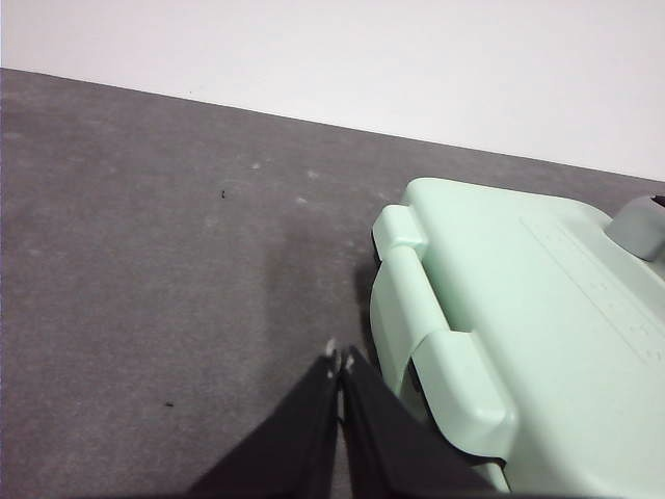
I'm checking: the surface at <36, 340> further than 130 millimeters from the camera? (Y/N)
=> Y
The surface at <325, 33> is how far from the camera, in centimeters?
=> 63.9 centimeters
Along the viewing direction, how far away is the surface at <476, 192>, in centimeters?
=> 34.5 centimeters
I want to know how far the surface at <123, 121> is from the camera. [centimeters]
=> 54.2 centimeters
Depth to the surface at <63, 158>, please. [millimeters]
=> 439 millimeters
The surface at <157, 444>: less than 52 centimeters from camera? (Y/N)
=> Y
